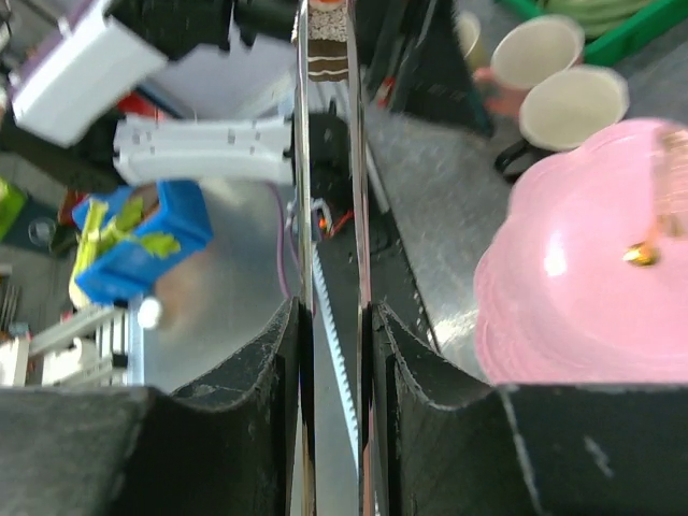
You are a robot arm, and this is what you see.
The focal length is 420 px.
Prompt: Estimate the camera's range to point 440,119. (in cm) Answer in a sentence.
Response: Point 440,119 is at a depth of 30.9 cm.

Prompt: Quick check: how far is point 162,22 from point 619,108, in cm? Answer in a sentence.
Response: As the crow flies, point 162,22 to point 619,108 is 37.0 cm.

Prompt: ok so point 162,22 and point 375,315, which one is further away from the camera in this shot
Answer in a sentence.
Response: Depth comparison of point 162,22 and point 375,315: the farther is point 162,22.

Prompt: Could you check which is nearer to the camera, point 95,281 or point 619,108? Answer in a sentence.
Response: For point 95,281 versus point 619,108, closer to the camera is point 619,108.

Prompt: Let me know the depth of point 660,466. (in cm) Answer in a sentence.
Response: From the viewpoint of this photo, point 660,466 is 3.1 cm away.

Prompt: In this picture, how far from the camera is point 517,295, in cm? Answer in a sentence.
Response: Judging by eye, point 517,295 is 25.1 cm from the camera.

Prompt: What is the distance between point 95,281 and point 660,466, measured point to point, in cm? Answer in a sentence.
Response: A string stretched from point 95,281 to point 660,466 would measure 75.7 cm.

